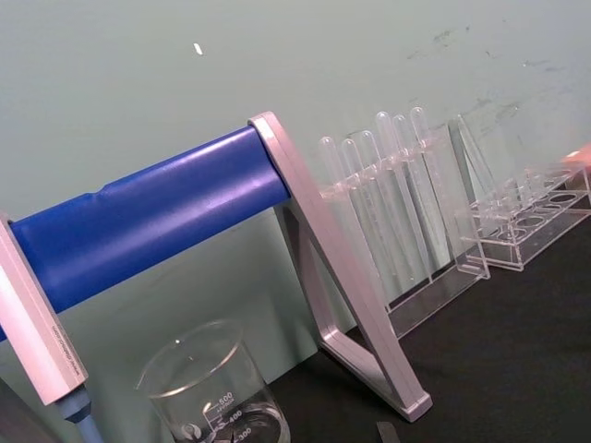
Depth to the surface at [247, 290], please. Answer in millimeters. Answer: Roughly 395 mm.
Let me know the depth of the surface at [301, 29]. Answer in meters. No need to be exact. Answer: Roughly 0.36 m.
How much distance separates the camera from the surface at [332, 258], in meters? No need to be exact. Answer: Roughly 0.30 m.
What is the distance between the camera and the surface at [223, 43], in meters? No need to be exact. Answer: Roughly 0.34 m.
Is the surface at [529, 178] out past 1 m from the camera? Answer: No.
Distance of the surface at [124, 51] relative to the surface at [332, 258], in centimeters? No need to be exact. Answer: Roughly 25 cm.
